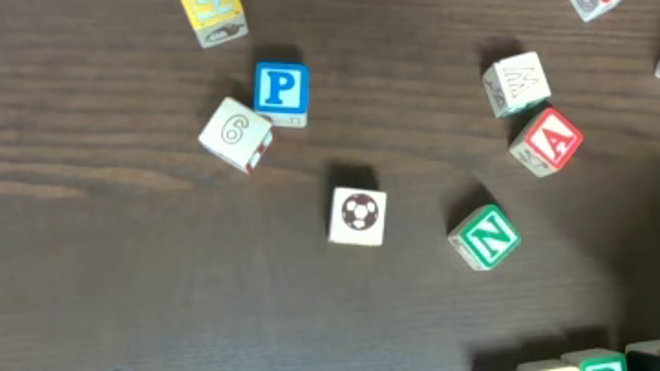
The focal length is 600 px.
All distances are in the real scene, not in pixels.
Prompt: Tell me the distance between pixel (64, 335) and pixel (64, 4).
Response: Roughly 19.5 centimetres.

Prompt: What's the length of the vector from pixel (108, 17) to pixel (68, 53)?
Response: Around 3.2 centimetres.

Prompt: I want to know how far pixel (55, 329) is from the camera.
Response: It's 35.8 centimetres away.

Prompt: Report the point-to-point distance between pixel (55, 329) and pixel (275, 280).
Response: Just about 12.3 centimetres.

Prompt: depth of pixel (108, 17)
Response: That's 38.5 centimetres.

